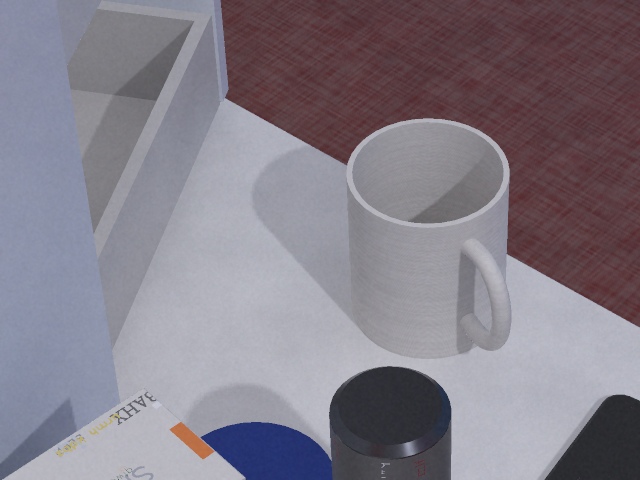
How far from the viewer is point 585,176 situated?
243.1 centimetres

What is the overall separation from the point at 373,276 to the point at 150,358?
13.1cm

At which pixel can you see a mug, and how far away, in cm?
[432, 264], 103.0 cm

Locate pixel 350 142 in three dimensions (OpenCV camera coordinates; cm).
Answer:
(3.7, -11.9, 249.2)

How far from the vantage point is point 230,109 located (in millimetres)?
1233

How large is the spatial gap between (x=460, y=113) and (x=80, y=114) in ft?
4.435

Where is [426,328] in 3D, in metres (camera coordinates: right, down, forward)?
(0.056, 0.046, 1.063)

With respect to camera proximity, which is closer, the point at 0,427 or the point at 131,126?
the point at 0,427

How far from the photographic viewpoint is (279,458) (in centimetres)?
102.8

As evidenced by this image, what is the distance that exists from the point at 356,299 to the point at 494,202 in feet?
0.344

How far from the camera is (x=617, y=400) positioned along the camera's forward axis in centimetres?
104.2

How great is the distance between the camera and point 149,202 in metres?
1.104

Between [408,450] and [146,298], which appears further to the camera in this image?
[146,298]

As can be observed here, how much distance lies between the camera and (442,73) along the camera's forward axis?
101.60 inches

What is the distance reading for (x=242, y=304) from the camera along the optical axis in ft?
3.653

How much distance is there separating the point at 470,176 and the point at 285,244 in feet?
0.401

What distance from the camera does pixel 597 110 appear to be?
251.7 cm

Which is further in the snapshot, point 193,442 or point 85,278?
point 85,278
